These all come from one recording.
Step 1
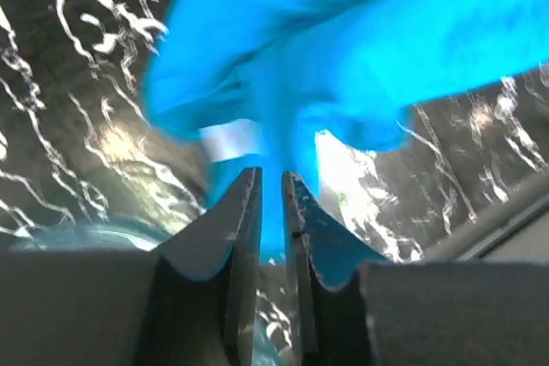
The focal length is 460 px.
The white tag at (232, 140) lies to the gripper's left.
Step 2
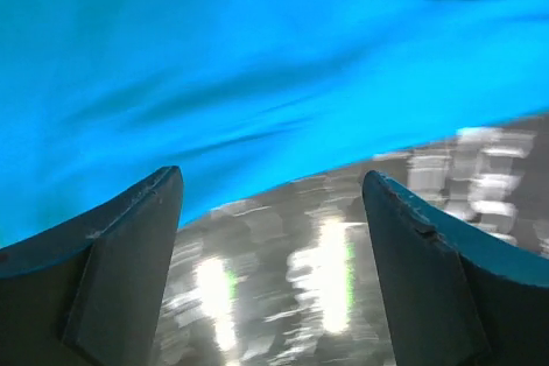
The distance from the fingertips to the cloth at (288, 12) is 4.4 inches.
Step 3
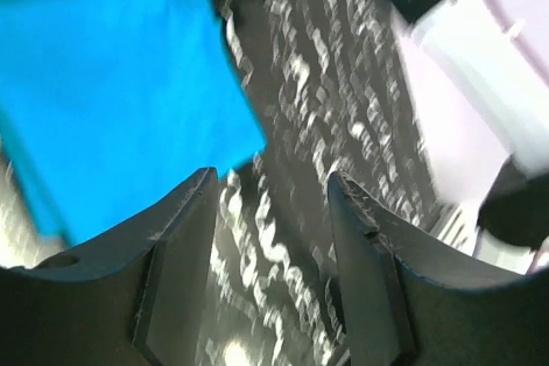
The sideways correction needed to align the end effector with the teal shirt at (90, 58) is 5.7 inches to the left.
